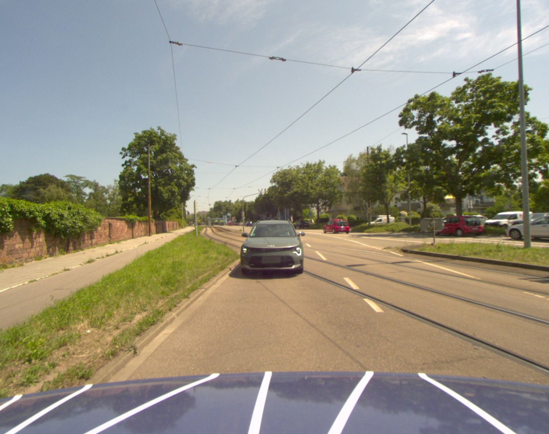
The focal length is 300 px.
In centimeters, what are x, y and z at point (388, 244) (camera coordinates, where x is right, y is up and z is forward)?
(654, -157, 1729)

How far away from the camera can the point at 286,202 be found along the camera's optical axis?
74.6 meters

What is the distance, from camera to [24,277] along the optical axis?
365 inches

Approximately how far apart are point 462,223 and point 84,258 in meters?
23.3

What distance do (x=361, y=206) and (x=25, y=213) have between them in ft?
157

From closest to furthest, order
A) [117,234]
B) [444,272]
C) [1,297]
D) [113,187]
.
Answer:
[1,297] < [444,272] < [117,234] < [113,187]

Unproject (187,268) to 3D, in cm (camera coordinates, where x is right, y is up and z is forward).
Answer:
(-289, -169, 982)

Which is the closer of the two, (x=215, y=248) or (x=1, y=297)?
(x=1, y=297)

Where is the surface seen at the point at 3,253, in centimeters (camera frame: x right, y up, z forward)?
(-973, -131, 1051)

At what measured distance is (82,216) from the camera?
15987mm

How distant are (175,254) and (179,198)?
117ft

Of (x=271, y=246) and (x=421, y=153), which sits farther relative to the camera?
(x=421, y=153)

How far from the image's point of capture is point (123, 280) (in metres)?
7.76

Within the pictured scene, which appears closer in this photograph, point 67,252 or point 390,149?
point 67,252

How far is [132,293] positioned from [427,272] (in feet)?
26.3

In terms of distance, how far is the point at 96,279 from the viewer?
9047 millimetres

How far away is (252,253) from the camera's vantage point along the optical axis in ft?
26.6

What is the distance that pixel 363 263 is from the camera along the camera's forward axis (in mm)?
10810

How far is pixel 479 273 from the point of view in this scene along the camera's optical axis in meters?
8.59

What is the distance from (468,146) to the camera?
23.2 metres

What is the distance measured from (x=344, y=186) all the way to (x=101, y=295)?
56173mm

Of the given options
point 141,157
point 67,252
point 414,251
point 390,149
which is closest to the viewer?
point 414,251

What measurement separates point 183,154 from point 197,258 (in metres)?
37.0
